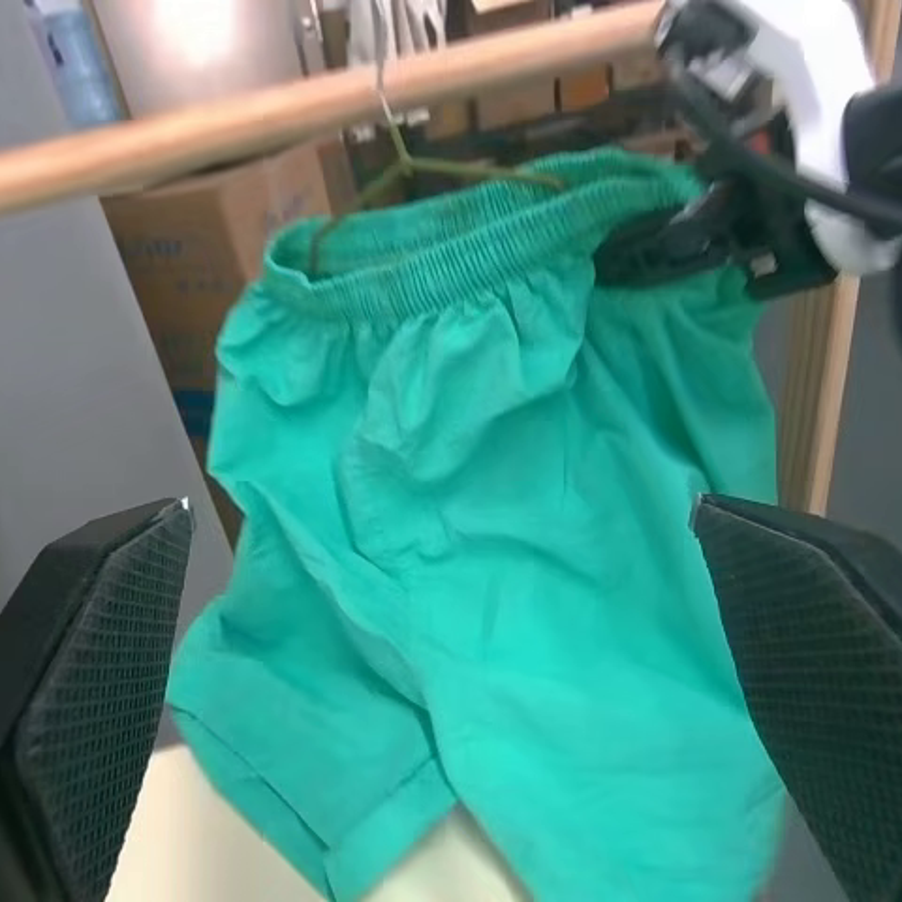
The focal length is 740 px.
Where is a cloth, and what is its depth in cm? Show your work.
Position in the image: (468, 440)
Opposite edges: (474, 188), (474, 816)
Size in the image = 816 − 188 = 628 px
Physical size ≈ 25.3 cm
Distance = focal length × physical size ÷ size in the image = 740 × 25.3 ÷ 628 = 29.8 cm
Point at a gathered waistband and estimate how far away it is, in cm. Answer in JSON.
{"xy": [403, 262], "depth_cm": 29.6}
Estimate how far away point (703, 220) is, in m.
0.257
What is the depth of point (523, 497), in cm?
32.9
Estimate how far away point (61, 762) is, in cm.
6.4
